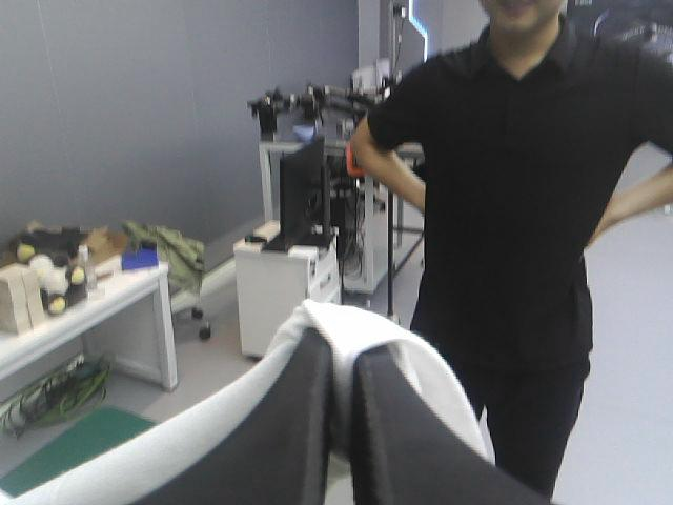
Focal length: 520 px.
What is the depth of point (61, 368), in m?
2.539
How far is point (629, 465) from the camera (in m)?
1.880
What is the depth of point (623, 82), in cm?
85.7
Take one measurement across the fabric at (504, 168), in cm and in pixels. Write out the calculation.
Physical size ~ 70.5 cm
Endpoints: (434, 341), (566, 21)
Apparent size = sqrt((566 - 434)**2 + (341 - 21)**2) = 346 px
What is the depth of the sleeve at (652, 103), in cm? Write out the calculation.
Physical size ~ 14.3 cm
Endpoints: (652, 54), (652, 142)
Apparent size = 142 - 54 = 88 px
Depth = focal length * physical size / apparent size = 520 * 14.3 / 88 = 84.5 cm
